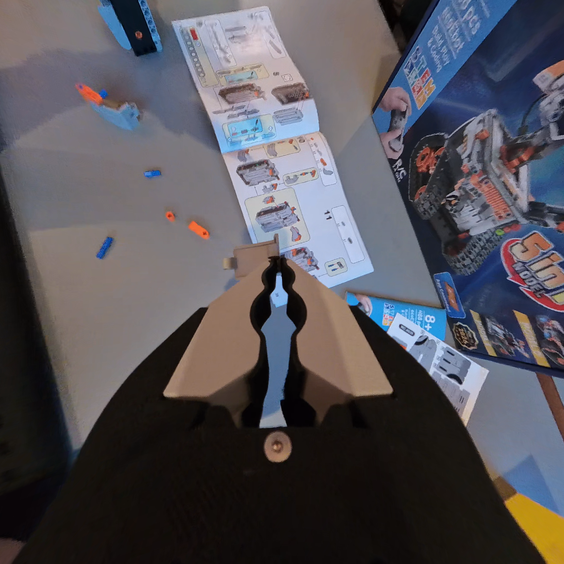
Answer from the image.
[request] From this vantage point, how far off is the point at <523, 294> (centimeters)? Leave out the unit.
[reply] 19.2
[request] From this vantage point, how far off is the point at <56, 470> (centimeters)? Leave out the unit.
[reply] 20.1
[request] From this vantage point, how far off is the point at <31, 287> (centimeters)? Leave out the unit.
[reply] 23.0
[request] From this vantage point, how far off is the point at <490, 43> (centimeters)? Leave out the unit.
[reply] 16.8
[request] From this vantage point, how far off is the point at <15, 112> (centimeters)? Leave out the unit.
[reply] 24.8
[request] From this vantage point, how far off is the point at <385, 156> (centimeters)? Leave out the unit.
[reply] 30.4
